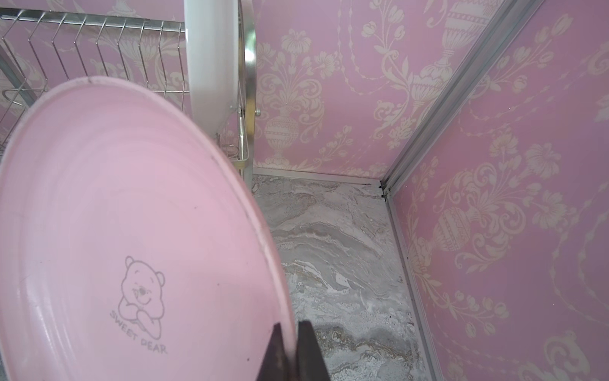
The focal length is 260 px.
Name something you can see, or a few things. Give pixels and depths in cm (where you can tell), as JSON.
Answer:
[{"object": "pink plate", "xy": [129, 244], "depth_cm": 12.9}, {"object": "dish rack", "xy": [82, 35]}]

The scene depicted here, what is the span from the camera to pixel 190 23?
6.79 inches

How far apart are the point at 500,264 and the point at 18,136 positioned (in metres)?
0.566

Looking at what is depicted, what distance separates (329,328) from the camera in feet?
1.582

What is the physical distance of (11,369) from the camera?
0.138m

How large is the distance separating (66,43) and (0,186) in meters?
0.454

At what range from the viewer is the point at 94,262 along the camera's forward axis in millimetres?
137

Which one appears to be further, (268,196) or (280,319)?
(268,196)

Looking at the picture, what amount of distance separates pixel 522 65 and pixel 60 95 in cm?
56.1

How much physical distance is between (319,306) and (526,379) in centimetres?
31.2

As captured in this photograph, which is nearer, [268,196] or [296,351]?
[296,351]

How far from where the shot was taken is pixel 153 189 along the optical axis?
0.117 metres

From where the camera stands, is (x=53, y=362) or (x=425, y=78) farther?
(x=425, y=78)

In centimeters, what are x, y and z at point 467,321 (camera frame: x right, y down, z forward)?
(29.2, 22.2, 47.8)

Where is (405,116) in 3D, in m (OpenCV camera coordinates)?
(0.222, -0.155, 0.583)

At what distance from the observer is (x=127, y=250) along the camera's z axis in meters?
0.130

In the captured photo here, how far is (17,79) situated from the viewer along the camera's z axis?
0.450 meters

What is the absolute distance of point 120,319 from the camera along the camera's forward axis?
136 mm
